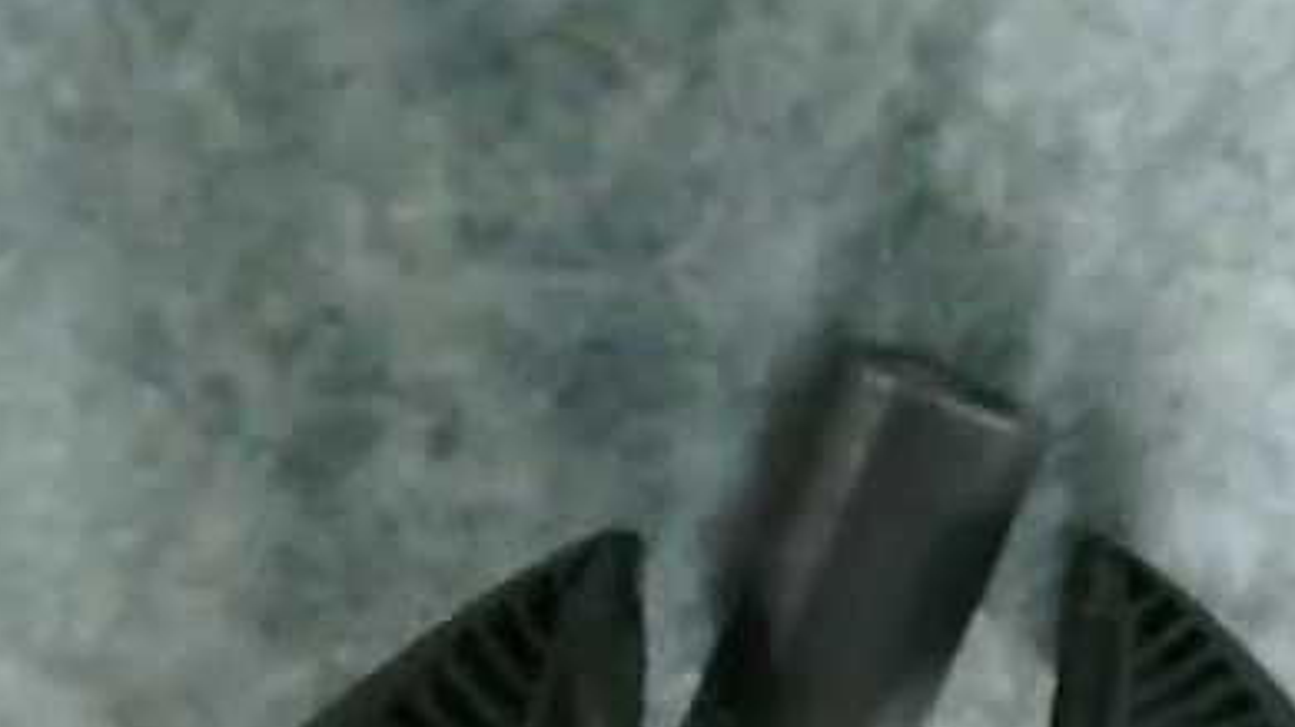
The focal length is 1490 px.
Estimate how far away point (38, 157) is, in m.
0.132
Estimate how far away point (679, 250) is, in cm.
12.5
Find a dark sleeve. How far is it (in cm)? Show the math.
Pixel: (868, 519)
Endpoints: (733, 535), (961, 635)
Size in pixels = sqrt((961 - 733)^2 + (635 - 535)^2) = 249 px
True size ≈ 2.1 cm
Distance = focal length * true size / size in pixels = 1490 * 2.1 / 249 = 12.6 cm
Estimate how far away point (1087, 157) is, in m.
0.120
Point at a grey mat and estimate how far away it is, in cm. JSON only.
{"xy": [157, 4], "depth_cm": 13.0}
